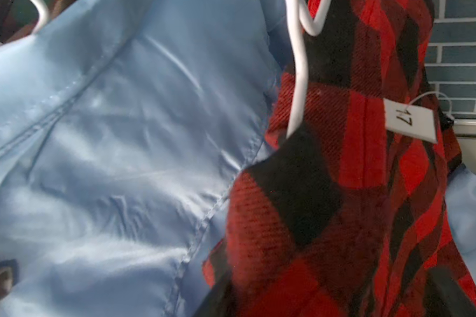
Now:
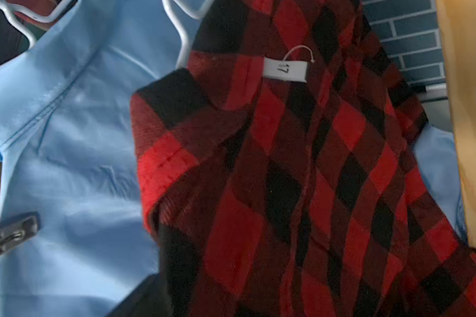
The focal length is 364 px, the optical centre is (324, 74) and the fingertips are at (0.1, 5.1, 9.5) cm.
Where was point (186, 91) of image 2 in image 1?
[324, 176]
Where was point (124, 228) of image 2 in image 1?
[129, 280]
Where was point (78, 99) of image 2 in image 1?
[94, 104]
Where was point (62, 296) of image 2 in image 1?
out of view
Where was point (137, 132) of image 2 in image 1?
[247, 252]
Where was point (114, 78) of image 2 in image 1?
[144, 78]
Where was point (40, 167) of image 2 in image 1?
[28, 197]
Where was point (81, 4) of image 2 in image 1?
out of view
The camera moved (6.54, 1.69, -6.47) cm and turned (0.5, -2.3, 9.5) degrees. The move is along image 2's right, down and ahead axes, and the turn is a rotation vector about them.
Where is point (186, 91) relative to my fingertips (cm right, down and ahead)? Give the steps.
In image 1: (324, 176)
Lens distortion: small
Corrected for the turn = (324, 176) rotated by (-0.5, 2.3, -9.5) degrees = (356, 177)
Parallax in x = 356 - 186 = 170 px
Pixels from centre = 356 - 324 = 32 px
Depth = (focal length · move right - pixels from centre · move ahead) / parallax = (364 · 6.54 - 32 · (-6.47)) / 170 = (2380.56 - (-207.04)) / 170 = 2587.6 / 170 = 15.2 cm
Right of the camera = (x - centre x) · depth / focal length = (186 - 324) · 15.2 / 364 = -5.8 cm
Down from the camera = (y - centre y) · depth / focal length = (91 - 74) · 15.2 / 364 = 0.7 cm
From the fingertips = (right, down, depth) - fingertips = (-5.8, 0.7, 15.2) - (0.1, 5.1, 9.5) = (-5.9, -4.4, 5.7) cm
Is that point where the fingertips would close? no
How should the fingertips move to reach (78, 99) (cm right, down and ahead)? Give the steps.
In image 1: (94, 104)
Lens distortion: small
Corrected for the turn = (94, 104) rotated by (-0.5, 2.3, -9.5) degrees = (122, 142)
Parallax in x = 122 - 78 = 44 px
Pixels from centre = 122 - 324 = -202 px
Depth = (focal length · move right - pixels from centre · move ahead) / parallax = (364 · 6.54 - (-202) · (-6.47)) / 44 = (2380.56 - 1306.94) / 44 = 1073.62 / 44 = 24.4 cm
Right of the camera ≈ -16.6 cm
Down from the camera ≈ 1.5 cm
From the fingertips = (right, down, depth) - fingertips = (-16.6, 1.5, 24.4) - (0.1, 5.1, 9.5) = (-16.7, -3.6, 14.9) cm
Is that point where the fingertips would close? no
